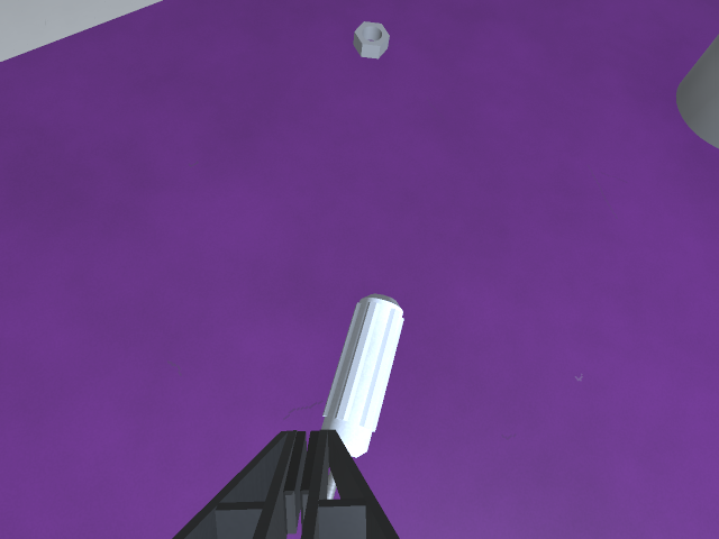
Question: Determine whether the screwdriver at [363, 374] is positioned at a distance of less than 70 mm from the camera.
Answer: no

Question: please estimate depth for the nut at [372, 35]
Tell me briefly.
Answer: Depth: 244 mm.

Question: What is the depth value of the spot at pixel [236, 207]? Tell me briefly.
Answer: I'd say 202 mm.

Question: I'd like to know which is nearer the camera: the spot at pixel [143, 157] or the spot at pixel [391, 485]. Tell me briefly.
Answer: The nearer one is the spot at pixel [391, 485].

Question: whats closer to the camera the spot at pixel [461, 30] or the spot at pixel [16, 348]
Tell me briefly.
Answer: Looks like the spot at pixel [16, 348].

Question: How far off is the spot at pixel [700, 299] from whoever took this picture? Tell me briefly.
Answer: The spot at pixel [700, 299] sits about 205 mm away.

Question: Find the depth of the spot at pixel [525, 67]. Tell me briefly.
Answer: Depth: 249 mm.

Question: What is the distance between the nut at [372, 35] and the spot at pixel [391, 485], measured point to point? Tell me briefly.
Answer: My estimate is 219 mm.

